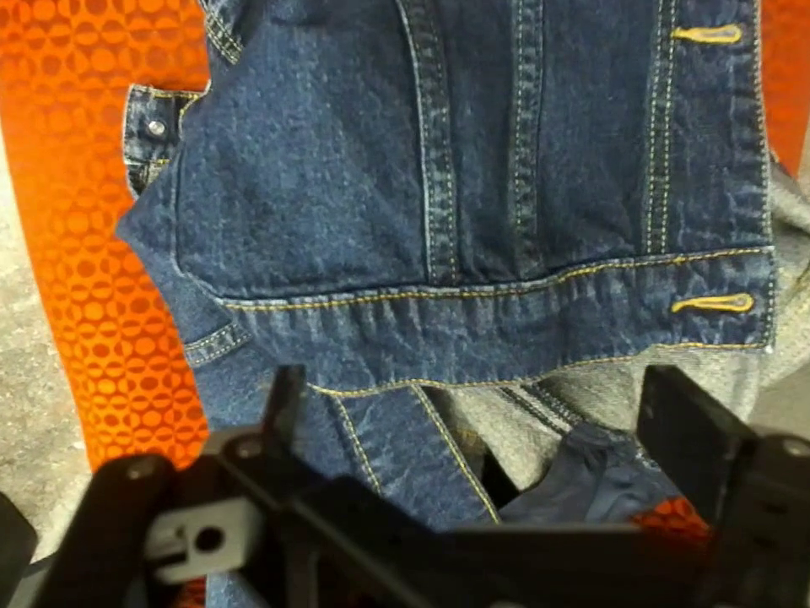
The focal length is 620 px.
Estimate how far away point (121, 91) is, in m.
0.365
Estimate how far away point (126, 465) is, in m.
0.106
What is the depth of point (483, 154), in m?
0.225
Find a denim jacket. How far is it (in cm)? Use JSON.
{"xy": [450, 208], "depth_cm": 22.6}
